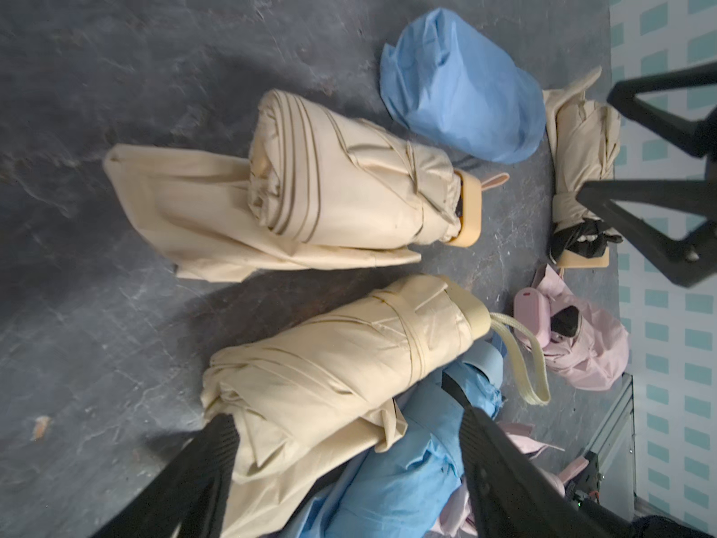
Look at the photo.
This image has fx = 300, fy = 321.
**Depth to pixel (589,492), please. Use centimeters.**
45.9 cm

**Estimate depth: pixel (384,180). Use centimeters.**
15.6 cm

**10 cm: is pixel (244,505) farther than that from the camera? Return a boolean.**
True

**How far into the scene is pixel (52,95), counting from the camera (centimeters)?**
11.3 cm

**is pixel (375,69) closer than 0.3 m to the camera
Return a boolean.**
True

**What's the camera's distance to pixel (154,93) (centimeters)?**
13.4 cm

